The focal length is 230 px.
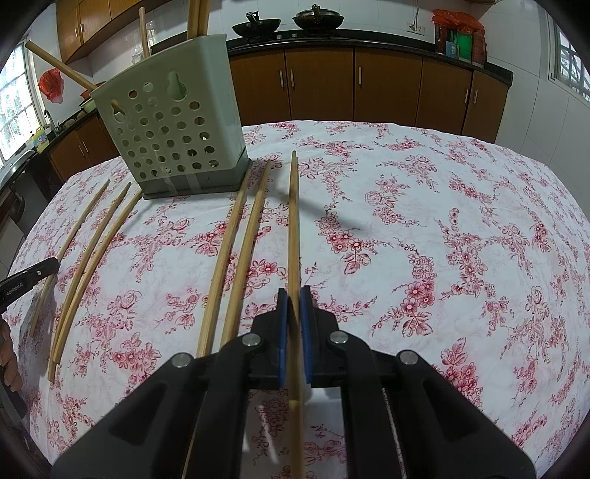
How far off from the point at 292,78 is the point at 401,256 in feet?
4.20

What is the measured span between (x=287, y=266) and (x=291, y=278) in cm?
1.1

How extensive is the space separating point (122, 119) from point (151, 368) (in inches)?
8.03

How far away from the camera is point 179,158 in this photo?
0.18m

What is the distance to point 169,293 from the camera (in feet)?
0.46

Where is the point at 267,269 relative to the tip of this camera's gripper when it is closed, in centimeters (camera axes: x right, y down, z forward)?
(-1.8, -1.7, 1.7)

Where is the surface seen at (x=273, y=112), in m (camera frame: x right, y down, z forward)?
(-0.118, -0.765, 1.204)

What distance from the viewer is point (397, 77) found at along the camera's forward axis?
3.106ft

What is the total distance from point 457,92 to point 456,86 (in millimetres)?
44

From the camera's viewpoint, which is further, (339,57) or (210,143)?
(339,57)

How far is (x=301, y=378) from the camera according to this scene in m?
0.10

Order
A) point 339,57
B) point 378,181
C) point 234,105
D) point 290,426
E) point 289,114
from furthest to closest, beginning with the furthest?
point 289,114 > point 339,57 > point 378,181 > point 234,105 > point 290,426

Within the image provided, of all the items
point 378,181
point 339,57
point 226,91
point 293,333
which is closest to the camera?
point 293,333

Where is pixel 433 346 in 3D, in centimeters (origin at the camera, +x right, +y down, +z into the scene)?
(7.9, 6.1, 10.1)

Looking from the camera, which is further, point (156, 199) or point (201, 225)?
point (156, 199)

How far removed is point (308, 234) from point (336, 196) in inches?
1.96

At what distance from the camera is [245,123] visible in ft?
4.14

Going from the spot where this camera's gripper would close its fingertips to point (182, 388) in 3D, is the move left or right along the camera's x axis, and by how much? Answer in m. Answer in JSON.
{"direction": "left", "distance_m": 0.035}

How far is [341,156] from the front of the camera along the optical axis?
0.23 metres

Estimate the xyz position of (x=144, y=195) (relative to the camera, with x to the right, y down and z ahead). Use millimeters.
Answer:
(-174, -53, 220)

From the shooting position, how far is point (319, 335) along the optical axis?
8.4 centimetres

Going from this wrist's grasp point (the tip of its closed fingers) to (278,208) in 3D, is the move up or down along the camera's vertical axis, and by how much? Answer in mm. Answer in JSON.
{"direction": "up", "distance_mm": 62}

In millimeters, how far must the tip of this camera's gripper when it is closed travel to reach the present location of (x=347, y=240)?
59

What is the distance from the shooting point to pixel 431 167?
21.6 cm

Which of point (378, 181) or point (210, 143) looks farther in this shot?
point (378, 181)

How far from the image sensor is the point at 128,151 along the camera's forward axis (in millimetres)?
171

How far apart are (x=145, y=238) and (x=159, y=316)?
85mm
